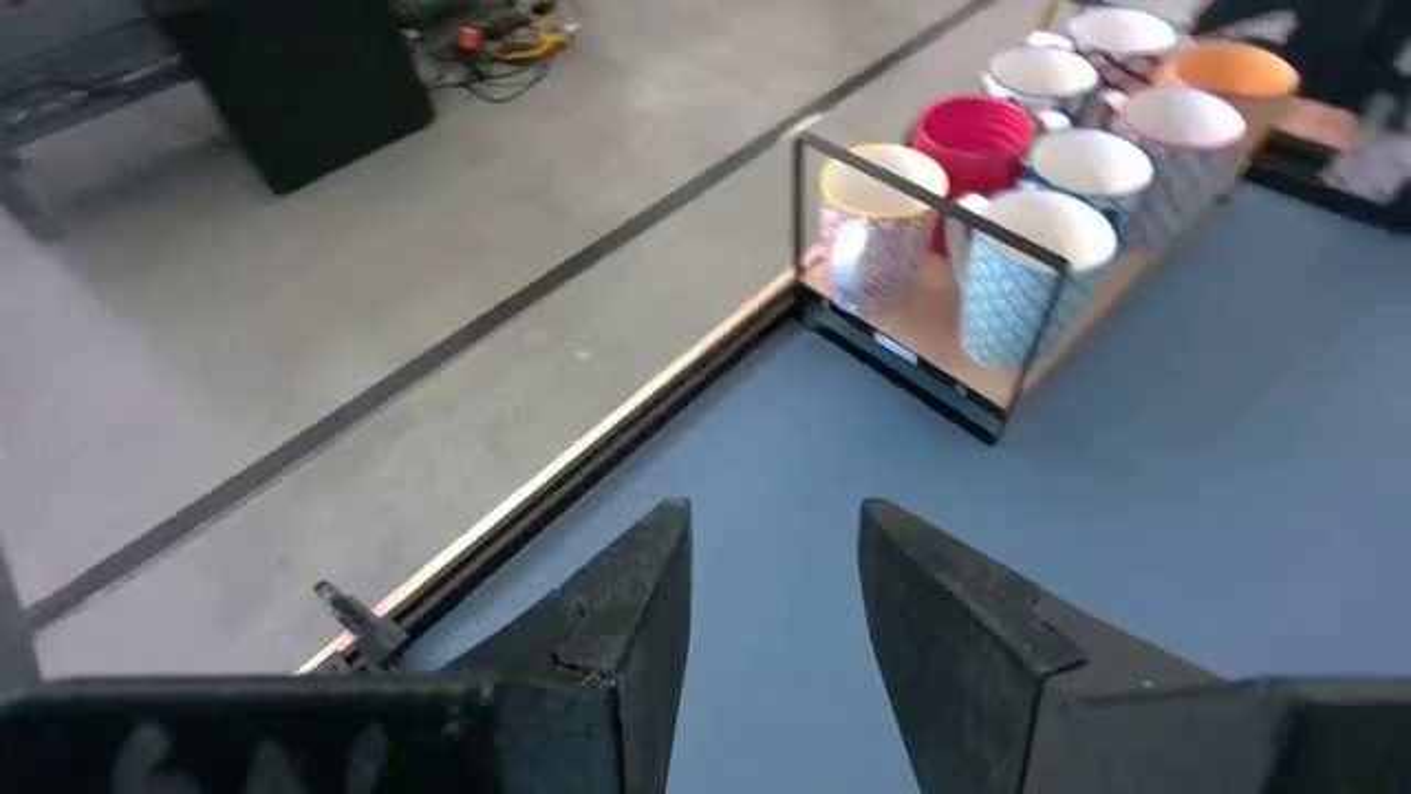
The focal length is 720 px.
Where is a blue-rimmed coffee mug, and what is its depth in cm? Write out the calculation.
Position in the image: (1085, 164)
Endpoints: (1039, 140), (1140, 202)
Size in pixels = √((1140 − 1039)² + (202 − 140)²) = 119 px
True size ≈ 8.3 cm
Distance = focal length × true size / size in pixels = 720 × 8.3 / 119 = 50.2 cm
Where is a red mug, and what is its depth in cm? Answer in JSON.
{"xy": [973, 135], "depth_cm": 55.7}
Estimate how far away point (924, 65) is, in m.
2.627
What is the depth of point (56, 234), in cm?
230.0
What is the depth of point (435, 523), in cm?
151.8
